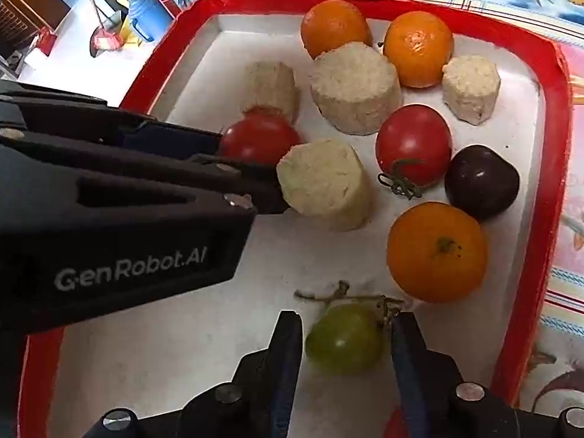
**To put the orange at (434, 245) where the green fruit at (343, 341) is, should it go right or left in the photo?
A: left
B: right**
A

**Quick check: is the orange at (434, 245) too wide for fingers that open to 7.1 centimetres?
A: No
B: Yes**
A

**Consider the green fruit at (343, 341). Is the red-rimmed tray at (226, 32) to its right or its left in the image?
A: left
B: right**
A

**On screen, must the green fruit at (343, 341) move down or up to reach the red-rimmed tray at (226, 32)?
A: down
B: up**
B

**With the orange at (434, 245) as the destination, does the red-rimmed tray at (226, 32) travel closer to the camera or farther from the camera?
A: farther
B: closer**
B

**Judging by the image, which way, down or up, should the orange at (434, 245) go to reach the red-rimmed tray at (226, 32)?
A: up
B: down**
A

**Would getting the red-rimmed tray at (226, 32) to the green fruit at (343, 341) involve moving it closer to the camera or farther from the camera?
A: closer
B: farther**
A

